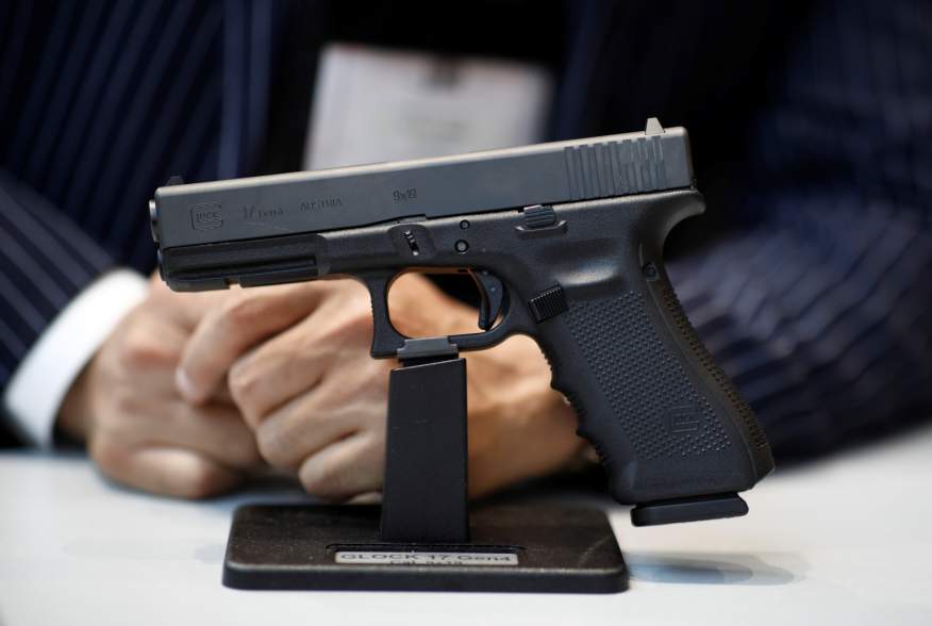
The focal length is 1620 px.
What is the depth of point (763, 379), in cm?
68.0
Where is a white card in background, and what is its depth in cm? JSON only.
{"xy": [419, 105], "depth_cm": 74.9}
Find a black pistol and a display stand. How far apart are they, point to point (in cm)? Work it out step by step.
Black pistol: at (528, 281), depth ≈ 54.4 cm
Display stand: at (425, 514), depth ≈ 55.2 cm
Difference across the image ≈ 8.7 cm
Depth difference = 55.2 - 54.4 = 0.8 cm
Distance = √(difference across the image² + depth difference²) = √(8.7² + 0.8²) = 8.7 cm
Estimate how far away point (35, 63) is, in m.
0.74
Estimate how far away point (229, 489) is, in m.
0.64
